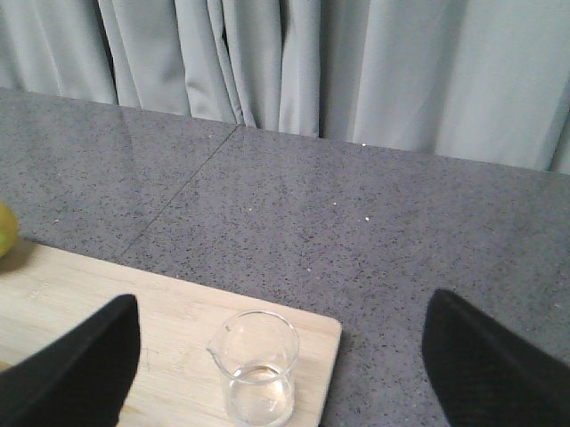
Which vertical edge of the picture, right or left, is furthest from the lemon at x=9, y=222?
right
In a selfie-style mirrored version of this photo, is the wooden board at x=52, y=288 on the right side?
yes
